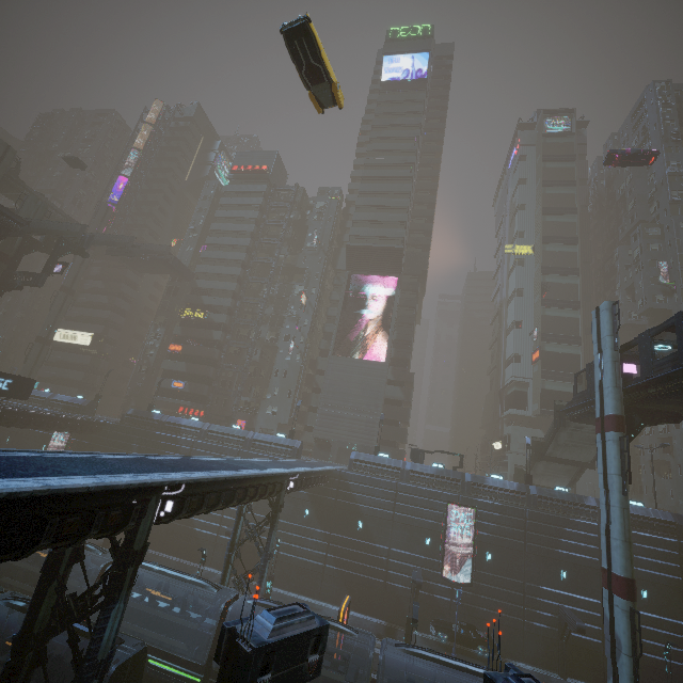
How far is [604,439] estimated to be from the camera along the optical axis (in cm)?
2209

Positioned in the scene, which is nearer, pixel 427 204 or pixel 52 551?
pixel 52 551

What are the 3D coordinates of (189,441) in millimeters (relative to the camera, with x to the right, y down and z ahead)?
(-18035, 11834, 40500)

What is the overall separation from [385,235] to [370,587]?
46159 millimetres

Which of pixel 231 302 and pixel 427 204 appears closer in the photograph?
pixel 231 302

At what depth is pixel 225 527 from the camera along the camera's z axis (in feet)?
120

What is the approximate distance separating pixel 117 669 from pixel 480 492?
30.3 metres

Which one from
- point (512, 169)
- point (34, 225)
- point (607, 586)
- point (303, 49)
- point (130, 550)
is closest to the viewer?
point (130, 550)

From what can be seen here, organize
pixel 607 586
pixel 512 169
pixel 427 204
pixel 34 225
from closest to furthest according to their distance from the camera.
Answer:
pixel 607 586 → pixel 34 225 → pixel 427 204 → pixel 512 169

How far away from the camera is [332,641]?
26297mm

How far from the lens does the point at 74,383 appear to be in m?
62.2

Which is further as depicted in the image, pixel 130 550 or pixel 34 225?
pixel 34 225

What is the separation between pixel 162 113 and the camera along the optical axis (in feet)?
255

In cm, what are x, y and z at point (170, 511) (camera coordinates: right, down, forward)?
(-615, 611, 1227)

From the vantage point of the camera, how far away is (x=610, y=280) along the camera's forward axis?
62.4 meters

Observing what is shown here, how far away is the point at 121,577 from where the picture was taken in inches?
424

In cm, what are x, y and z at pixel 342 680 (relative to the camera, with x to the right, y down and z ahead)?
(3, 1651, 1664)

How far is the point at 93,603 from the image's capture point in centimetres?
1145

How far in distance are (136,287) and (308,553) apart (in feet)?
203

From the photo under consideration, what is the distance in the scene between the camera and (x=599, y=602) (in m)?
28.9

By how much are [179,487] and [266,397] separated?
41.9 m

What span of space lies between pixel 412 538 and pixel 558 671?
14.3 m

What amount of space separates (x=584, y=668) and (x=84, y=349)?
81.2 metres
